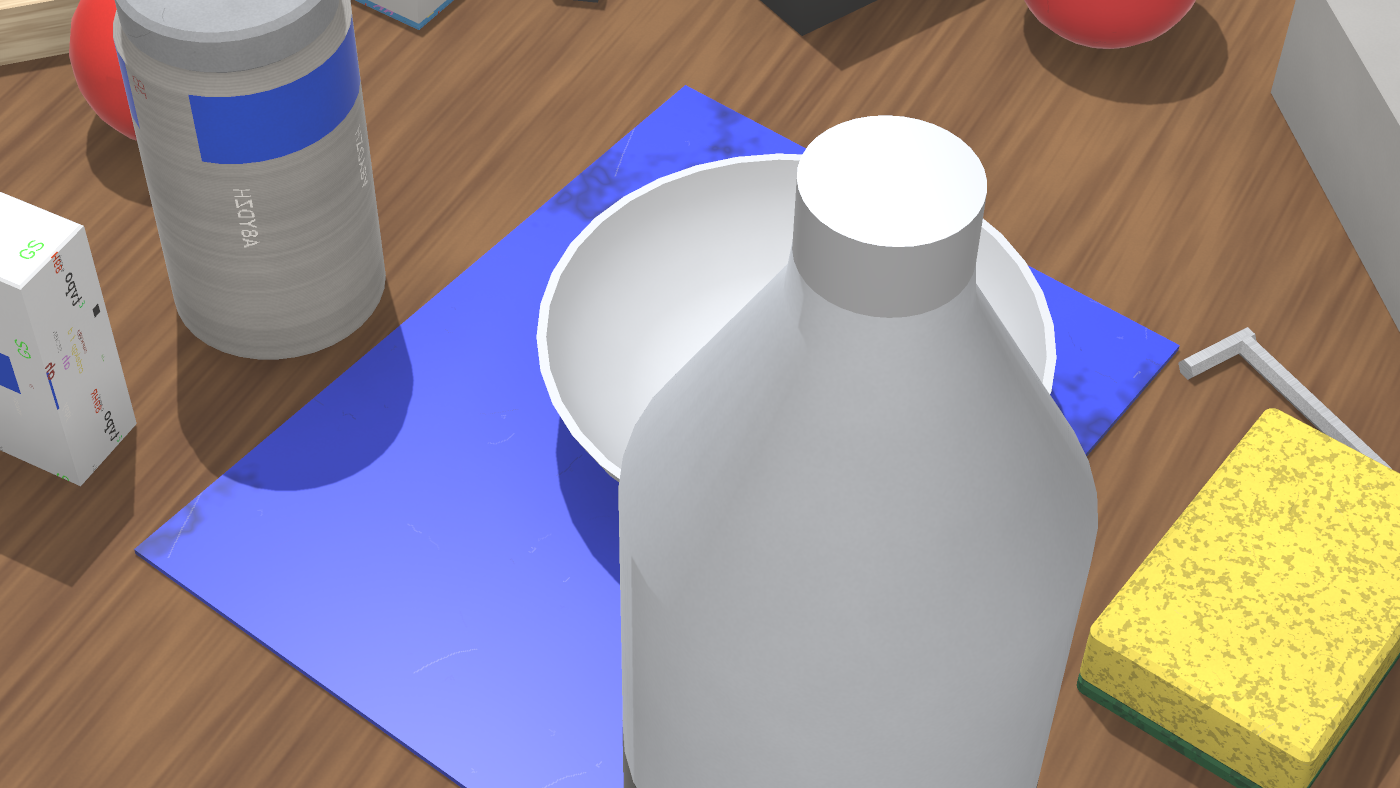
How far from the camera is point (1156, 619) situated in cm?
64.4

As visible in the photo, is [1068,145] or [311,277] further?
[1068,145]

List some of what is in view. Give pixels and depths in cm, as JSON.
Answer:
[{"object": "hex key", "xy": [1279, 382], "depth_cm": 73.9}]

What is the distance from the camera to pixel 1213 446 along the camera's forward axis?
727mm

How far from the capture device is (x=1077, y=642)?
2.217ft

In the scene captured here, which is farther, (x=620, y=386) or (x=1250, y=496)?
(x=620, y=386)

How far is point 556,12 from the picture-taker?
86.5cm

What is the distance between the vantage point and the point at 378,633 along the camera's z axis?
2.202 ft

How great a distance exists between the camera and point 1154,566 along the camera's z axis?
656 millimetres

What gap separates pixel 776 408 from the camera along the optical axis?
374 mm

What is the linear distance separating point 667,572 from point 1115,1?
477 millimetres

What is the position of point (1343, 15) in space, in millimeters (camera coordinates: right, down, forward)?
(221, -130, 776)

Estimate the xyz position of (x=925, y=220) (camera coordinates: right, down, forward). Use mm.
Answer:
(35, -27, 350)

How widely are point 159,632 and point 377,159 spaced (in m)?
0.21

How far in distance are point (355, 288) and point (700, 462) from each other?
0.37 meters

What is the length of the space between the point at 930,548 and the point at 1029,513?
0.070 ft

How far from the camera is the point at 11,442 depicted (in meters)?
0.71

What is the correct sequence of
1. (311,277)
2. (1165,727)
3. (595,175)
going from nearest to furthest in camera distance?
(1165,727) → (311,277) → (595,175)
